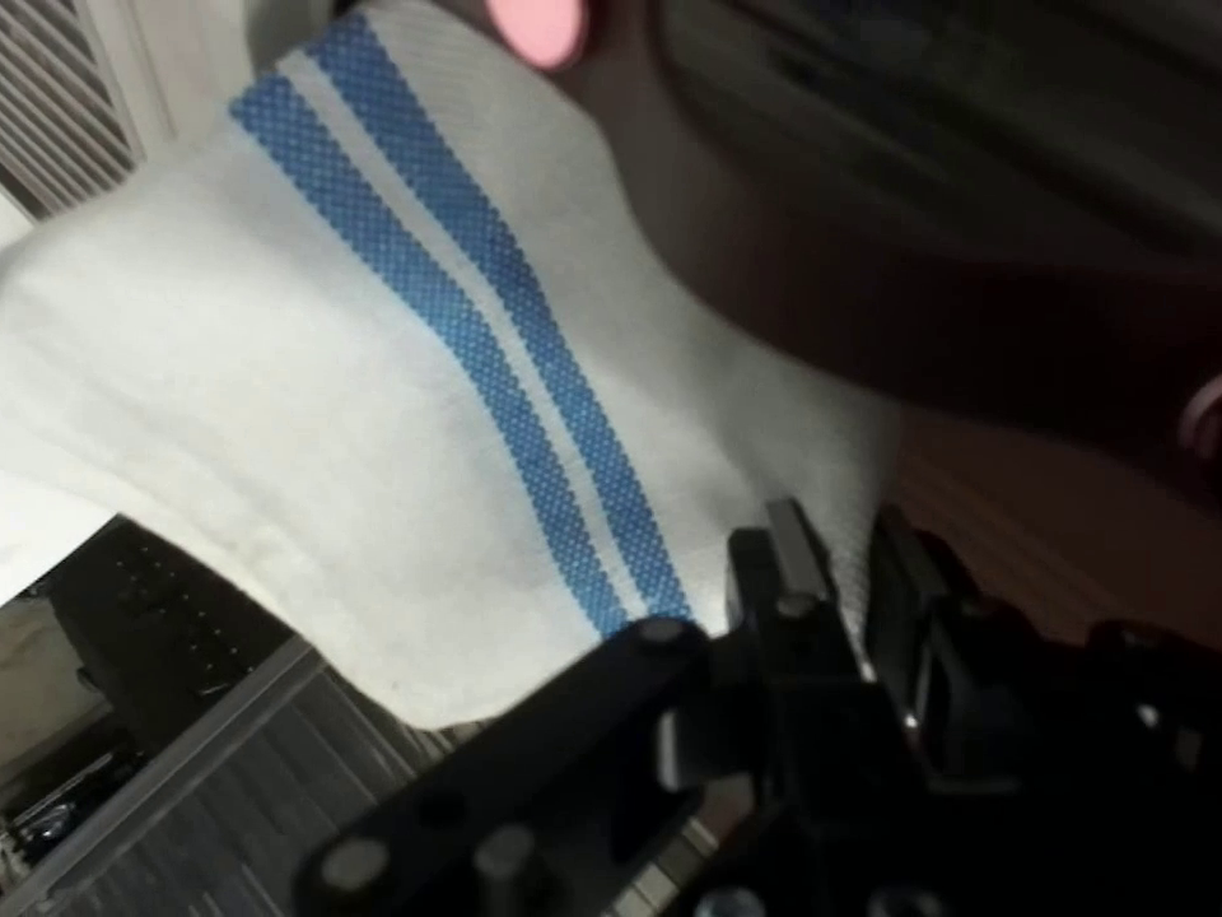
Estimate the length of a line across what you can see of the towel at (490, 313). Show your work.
Actual size ≈ 11.5 cm
Endpoints: (301, 635), (598, 130)
Size in pixels = sqrt((598 - 301)^2 + (635 - 130)^2) = 586 px
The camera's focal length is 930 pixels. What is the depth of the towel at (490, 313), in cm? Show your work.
Depth = focal length * actual size / size in pixels = 930 * 11.5 / 586 = 18.3 cm
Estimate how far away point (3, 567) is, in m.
0.59
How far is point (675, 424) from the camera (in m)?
0.17
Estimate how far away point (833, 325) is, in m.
0.15
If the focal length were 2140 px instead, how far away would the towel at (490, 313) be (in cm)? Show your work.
Depth = focal length * actual size / size in pixels = 2140 * 11.5 / 586 = 42.0 cm
